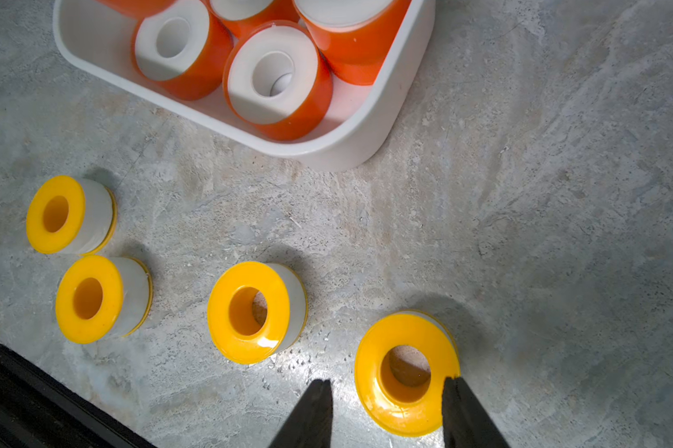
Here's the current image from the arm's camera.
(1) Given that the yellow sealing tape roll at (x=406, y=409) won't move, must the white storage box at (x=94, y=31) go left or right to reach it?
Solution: right
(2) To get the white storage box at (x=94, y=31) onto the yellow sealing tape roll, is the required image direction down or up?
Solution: down
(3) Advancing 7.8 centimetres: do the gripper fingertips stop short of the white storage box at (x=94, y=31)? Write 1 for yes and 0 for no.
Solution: 1
